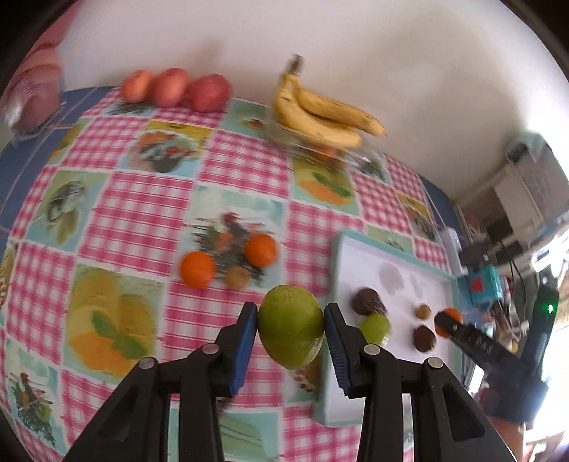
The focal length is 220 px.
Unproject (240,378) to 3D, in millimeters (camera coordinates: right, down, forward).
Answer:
(-18, 48, 70)

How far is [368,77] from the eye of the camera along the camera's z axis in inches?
12.17

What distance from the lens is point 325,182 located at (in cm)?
32.5

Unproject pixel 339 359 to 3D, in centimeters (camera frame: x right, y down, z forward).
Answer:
(2.1, 4.5, 8.1)

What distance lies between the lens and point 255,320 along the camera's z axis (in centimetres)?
10.7

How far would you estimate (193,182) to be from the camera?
9.46 inches

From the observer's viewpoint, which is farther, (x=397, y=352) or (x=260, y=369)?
(x=397, y=352)

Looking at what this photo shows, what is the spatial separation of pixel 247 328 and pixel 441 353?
1.238 feet

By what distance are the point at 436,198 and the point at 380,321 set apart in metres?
0.485

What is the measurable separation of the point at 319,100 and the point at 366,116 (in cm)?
8.6

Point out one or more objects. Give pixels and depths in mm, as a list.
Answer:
- mango (291, 326): 101 mm
- green fruit (375, 326): 215 mm
- checked cloth (135, 217): 199 mm

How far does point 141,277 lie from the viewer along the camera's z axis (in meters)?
0.181

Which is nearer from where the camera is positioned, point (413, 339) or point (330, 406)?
point (330, 406)

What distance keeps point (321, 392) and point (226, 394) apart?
0.522 ft

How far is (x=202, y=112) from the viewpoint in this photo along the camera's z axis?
302mm

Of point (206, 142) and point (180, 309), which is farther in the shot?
point (206, 142)

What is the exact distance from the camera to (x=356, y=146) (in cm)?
32.4

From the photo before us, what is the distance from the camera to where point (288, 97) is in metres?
0.254
